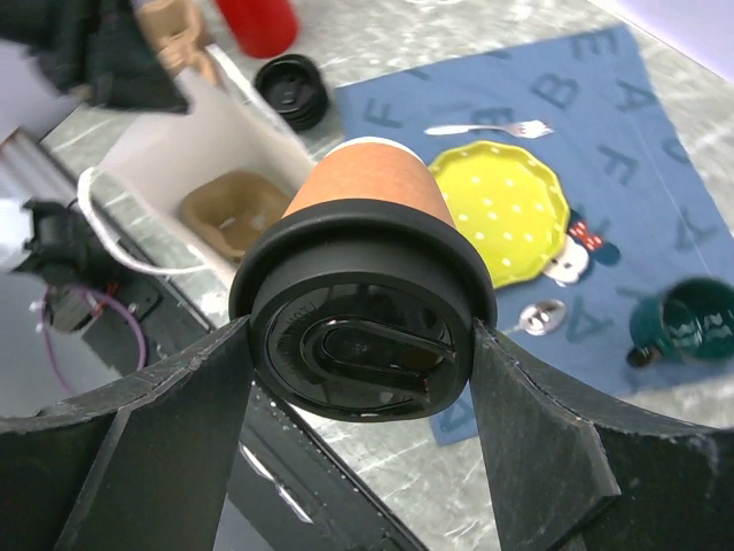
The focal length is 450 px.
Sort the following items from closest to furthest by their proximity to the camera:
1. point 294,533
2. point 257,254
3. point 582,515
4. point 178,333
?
point 582,515 < point 257,254 < point 294,533 < point 178,333

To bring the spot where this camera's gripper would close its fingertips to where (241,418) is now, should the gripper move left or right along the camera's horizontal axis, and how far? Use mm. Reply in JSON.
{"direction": "left", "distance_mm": 34}

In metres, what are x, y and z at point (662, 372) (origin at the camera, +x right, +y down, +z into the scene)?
(0.331, 0.115, 0.515)

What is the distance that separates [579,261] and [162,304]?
1.796 feet

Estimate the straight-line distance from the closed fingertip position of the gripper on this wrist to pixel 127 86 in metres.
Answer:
0.283

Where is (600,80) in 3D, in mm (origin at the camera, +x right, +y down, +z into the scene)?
(307, -263, 611)

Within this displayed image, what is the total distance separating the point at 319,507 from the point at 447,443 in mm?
168

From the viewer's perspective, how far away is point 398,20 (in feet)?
2.241

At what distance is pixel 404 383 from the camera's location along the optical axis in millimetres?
147

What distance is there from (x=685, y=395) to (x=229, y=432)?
22.11 inches

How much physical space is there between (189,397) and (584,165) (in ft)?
1.976

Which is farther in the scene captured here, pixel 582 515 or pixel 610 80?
pixel 610 80

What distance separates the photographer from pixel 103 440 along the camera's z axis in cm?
6.7

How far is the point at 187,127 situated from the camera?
1.297ft

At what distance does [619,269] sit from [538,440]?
0.541 metres

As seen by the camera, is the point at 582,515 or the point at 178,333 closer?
the point at 582,515

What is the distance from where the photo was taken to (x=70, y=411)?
7.3 cm

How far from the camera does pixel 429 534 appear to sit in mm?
505

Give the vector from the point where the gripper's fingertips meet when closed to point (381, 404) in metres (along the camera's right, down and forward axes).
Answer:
(0.007, 0.027, 0.006)

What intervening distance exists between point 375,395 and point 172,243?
0.566 metres

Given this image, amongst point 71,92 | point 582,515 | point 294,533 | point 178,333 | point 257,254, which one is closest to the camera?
point 582,515

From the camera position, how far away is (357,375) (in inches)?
5.75

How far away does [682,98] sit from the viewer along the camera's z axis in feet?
1.965

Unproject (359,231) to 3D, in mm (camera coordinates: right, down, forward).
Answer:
(-5, -12, 127)

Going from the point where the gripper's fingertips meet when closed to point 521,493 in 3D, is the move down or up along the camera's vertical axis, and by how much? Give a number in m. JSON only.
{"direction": "down", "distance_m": 0.027}

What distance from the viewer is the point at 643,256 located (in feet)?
1.801

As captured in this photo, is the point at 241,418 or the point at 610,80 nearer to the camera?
the point at 241,418
